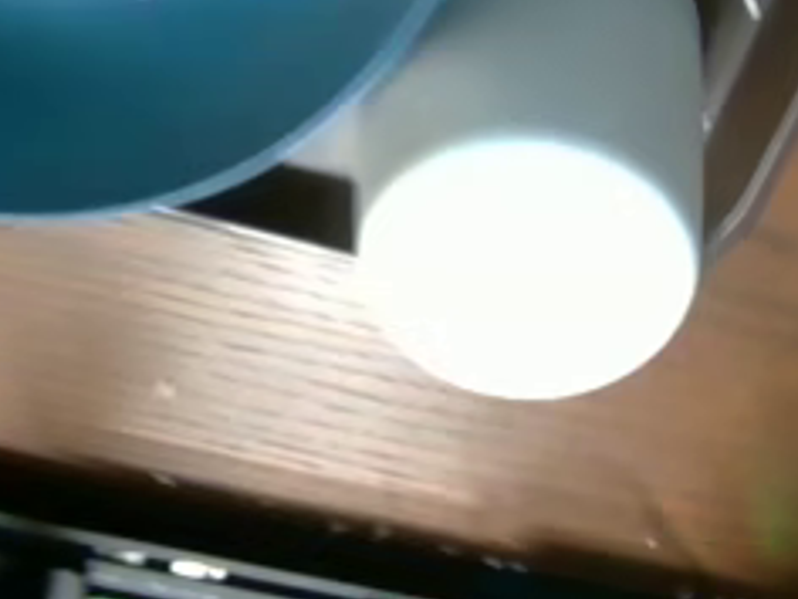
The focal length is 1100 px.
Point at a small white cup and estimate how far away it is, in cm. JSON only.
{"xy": [532, 126], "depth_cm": 16.8}
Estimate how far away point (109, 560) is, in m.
0.34
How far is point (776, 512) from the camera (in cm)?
33.3
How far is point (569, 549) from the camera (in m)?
0.35
